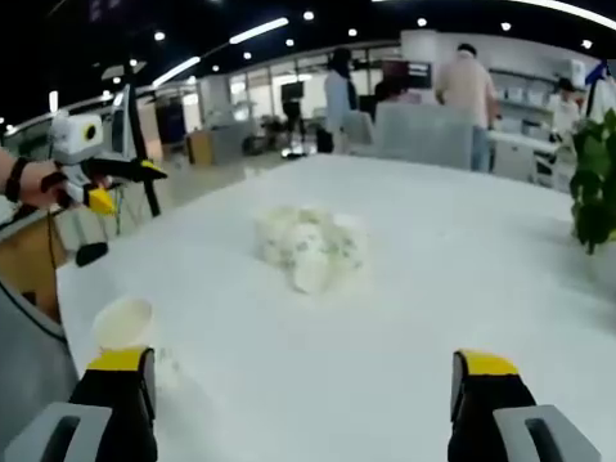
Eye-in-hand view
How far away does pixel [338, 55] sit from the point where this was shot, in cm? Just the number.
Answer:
246.8
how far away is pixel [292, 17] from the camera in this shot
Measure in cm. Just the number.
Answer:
366.5
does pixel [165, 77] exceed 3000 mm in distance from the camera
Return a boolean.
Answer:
true
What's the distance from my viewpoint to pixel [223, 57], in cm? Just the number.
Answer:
485.8
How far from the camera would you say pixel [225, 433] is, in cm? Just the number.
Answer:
18.8
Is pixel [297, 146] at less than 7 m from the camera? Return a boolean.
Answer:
true
